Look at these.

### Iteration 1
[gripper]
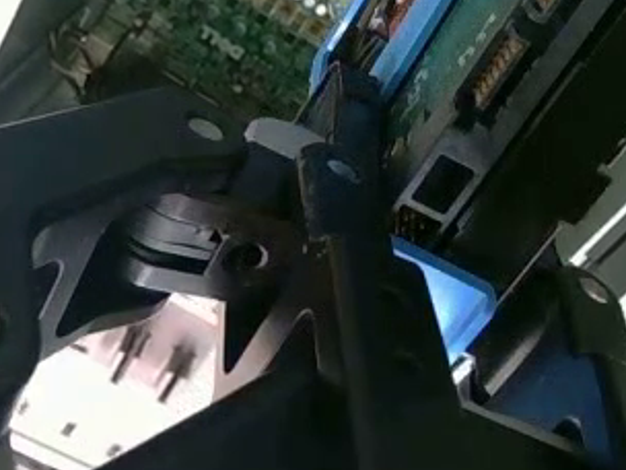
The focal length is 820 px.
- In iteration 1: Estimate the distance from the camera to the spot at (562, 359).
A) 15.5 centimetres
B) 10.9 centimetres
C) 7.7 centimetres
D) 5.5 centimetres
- B
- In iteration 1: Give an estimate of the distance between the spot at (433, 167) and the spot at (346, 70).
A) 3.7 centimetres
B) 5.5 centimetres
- A

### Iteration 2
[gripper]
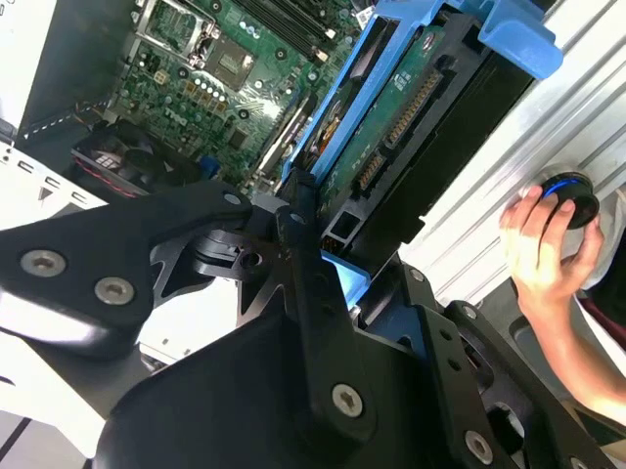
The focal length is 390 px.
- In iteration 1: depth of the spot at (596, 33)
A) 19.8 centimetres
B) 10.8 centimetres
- B
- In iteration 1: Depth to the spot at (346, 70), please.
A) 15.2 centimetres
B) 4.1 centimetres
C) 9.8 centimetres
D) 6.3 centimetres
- A
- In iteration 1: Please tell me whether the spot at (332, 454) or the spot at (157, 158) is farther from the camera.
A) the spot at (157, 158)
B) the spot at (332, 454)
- A
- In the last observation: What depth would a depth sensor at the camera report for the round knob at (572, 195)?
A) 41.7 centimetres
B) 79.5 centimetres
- A
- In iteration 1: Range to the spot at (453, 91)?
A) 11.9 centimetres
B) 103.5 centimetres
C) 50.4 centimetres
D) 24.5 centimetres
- A
